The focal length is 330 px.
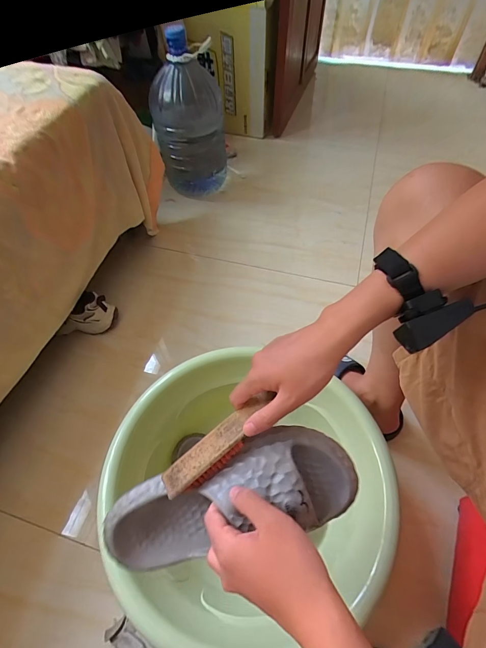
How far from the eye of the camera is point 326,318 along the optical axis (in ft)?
1.160

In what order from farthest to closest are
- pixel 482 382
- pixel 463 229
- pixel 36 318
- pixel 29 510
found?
pixel 36 318 → pixel 29 510 → pixel 482 382 → pixel 463 229

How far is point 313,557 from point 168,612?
1.106ft

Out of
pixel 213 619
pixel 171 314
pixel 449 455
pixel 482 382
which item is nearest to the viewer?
pixel 482 382

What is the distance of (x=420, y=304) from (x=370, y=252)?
804 mm

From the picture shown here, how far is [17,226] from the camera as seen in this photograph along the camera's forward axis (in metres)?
0.644

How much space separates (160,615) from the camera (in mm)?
450

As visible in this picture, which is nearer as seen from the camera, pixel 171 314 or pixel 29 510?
pixel 29 510

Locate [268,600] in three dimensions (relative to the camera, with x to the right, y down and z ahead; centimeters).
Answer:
(2.0, 21.7, 26.1)

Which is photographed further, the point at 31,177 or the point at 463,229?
the point at 31,177

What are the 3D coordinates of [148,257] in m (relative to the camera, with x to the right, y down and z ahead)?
(-0.308, -0.218, 1.086)

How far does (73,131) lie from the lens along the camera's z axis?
743mm

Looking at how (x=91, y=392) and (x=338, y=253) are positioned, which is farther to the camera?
(x=338, y=253)

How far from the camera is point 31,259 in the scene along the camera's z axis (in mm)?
712

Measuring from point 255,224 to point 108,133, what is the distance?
0.541 meters

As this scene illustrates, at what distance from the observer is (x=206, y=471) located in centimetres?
35.7

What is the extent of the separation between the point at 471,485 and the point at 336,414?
0.775 feet

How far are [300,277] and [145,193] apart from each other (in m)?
0.546

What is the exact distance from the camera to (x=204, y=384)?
26.71 inches

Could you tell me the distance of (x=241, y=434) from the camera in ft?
1.184

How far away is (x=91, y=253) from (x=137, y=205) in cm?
21.4

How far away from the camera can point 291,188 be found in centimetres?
129.9

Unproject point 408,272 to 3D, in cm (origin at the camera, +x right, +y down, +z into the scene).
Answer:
(16.4, -5.1, 32.9)
